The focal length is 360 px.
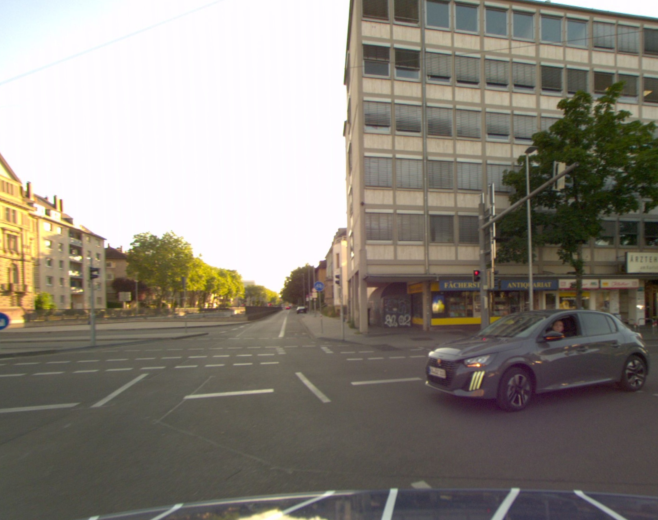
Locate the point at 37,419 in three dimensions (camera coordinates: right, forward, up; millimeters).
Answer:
(-4348, 6131, -2483)

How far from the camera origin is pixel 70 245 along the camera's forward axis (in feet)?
233

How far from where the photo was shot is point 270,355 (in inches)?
511

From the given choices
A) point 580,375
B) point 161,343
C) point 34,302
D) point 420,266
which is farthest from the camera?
point 34,302

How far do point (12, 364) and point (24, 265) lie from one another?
178 ft

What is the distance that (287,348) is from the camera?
14906 millimetres

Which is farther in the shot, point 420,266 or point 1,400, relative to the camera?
point 420,266

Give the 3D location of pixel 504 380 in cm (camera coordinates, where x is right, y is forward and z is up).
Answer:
(257, 468, -174)

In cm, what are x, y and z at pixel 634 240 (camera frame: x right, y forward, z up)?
(2363, 2434, 171)

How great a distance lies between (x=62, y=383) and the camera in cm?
895

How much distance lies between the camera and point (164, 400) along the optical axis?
22.9 feet

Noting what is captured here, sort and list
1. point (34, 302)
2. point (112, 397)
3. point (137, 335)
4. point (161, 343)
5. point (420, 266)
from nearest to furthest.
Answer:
1. point (112, 397)
2. point (161, 343)
3. point (420, 266)
4. point (137, 335)
5. point (34, 302)

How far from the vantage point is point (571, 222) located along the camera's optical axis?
1537cm

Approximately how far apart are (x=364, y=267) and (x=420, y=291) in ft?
13.0

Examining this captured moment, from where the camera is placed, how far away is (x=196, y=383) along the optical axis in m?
8.32

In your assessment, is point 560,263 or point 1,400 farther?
point 560,263

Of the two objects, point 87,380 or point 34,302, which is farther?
point 34,302

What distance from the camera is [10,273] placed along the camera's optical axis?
5440 centimetres

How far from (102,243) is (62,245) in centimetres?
1227

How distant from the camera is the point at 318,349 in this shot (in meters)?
14.6

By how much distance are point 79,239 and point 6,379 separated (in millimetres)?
73389

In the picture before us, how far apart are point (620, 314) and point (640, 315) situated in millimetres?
1526

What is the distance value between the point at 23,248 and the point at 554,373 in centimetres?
6827
